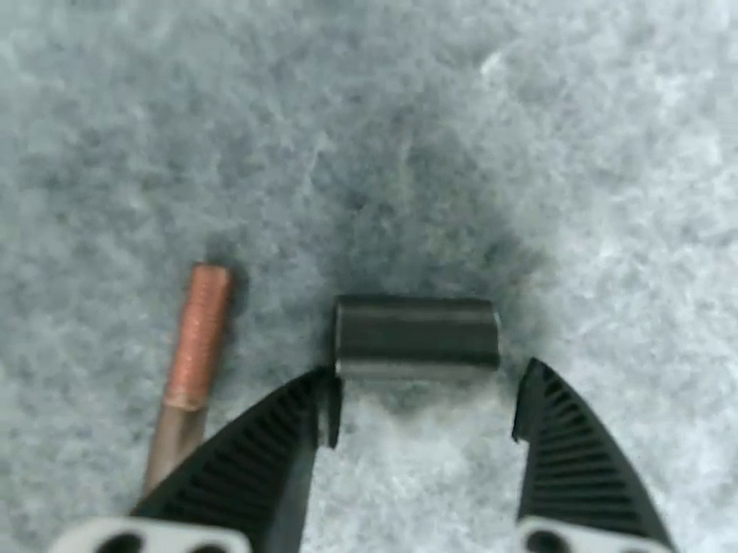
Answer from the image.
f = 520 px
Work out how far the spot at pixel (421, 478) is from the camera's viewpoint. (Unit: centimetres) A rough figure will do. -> ~12 centimetres.
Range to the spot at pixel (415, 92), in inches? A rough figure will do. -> ~4 inches.
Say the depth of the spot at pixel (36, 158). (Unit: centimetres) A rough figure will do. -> ~10 centimetres.
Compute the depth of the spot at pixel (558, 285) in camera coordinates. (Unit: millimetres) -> ~118 millimetres.
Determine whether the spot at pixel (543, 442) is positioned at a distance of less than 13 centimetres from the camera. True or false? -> True.
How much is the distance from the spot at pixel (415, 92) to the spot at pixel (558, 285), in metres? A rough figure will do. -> ~0.05 metres.
